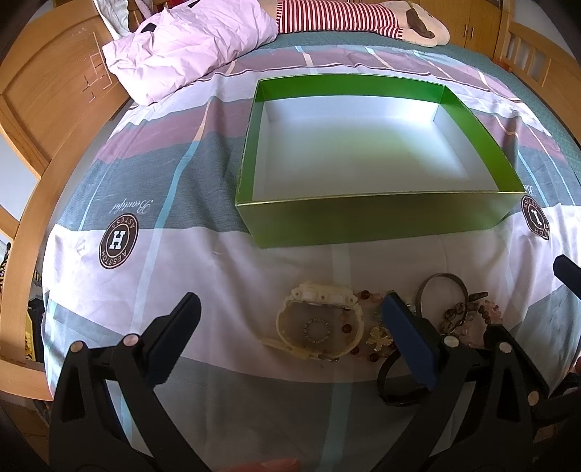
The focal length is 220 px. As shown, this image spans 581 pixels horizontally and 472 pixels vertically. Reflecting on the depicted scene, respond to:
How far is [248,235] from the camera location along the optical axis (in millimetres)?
216

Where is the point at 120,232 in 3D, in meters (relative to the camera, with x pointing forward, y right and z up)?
(0.241, -0.233, -0.002)

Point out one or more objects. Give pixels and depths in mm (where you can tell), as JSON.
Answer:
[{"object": "bangle", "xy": [441, 291]}, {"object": "green box", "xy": [378, 218], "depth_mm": 164}, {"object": "cream watch", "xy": [320, 327], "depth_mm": 169}]

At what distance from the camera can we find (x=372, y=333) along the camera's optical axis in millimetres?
159

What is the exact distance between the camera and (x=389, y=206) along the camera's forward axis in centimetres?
14.9

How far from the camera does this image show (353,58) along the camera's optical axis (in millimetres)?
433

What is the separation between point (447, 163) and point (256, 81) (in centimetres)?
39.6

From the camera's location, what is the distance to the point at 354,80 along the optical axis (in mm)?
238

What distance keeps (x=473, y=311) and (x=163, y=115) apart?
0.603 metres

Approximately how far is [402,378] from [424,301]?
2.79 inches

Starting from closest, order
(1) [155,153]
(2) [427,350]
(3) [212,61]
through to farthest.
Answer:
(2) [427,350]
(1) [155,153]
(3) [212,61]

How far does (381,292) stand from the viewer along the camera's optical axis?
176 millimetres

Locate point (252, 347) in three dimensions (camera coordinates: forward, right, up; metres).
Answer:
(0.166, -0.031, -0.097)

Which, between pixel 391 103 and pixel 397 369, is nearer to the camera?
pixel 397 369

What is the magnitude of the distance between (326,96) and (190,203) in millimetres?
226

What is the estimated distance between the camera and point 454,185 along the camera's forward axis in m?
0.219

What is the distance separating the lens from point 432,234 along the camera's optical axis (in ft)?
0.628

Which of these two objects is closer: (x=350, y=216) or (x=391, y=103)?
(x=350, y=216)
